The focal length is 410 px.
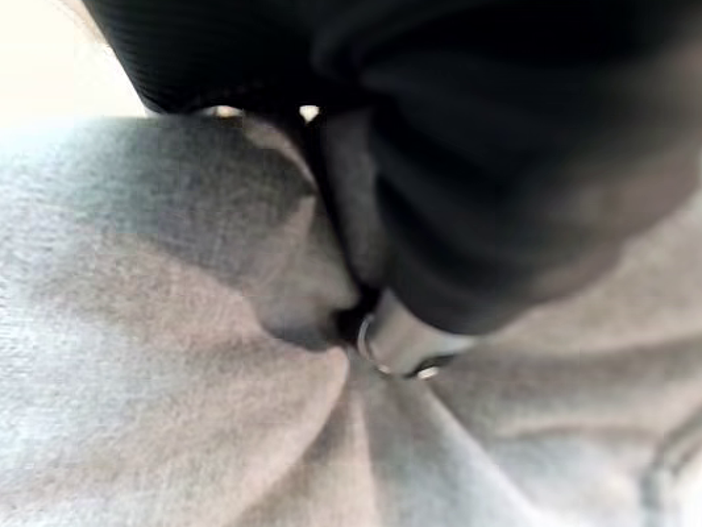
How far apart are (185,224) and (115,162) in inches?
0.73

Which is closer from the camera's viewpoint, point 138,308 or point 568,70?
point 568,70

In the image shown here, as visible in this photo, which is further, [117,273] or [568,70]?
[117,273]

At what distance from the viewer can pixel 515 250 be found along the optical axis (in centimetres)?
6.4

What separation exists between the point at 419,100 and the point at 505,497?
9.9 centimetres

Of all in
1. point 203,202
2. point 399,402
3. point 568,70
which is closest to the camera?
point 568,70

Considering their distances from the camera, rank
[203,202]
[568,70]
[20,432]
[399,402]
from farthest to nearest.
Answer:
[399,402]
[203,202]
[20,432]
[568,70]

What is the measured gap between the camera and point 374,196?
7.8cm

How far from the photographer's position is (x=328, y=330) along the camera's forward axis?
101 mm

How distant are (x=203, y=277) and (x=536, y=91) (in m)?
0.068

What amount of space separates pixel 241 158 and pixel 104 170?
0.091 ft

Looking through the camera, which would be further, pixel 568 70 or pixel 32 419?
pixel 32 419

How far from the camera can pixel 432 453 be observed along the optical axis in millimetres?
110

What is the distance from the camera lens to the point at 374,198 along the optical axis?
0.078m

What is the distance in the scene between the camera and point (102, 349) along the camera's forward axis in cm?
7.6

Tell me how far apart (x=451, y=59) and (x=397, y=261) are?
1.52 inches

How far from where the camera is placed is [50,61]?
1.134 feet

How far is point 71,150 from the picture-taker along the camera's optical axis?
0.084 metres

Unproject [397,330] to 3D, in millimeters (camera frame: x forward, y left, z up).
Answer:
(94, -10, -15)

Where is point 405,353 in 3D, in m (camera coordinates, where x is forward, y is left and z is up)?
(0.100, -0.013, -0.022)

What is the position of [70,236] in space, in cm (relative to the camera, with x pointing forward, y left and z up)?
(8.0, 5.5, 0.5)

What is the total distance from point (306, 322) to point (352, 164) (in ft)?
0.121

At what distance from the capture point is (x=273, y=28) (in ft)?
0.208
